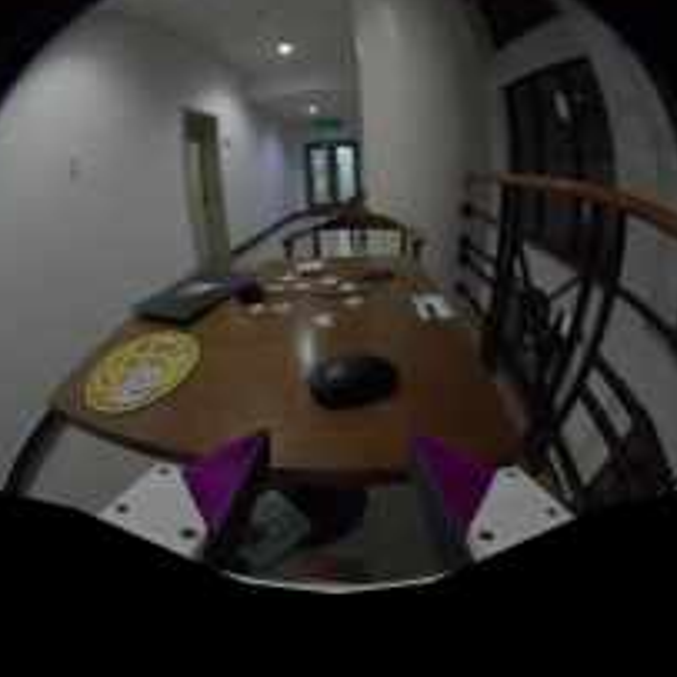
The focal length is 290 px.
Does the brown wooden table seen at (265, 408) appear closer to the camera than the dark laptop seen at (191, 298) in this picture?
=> Yep
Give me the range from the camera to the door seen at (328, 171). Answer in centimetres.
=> 621.6 centimetres
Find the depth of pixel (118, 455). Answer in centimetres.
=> 104.7 centimetres
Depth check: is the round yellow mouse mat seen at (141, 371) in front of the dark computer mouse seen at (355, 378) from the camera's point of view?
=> Nope
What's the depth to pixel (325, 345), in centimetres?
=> 44.0 centimetres
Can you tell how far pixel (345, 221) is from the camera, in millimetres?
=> 1450 millimetres
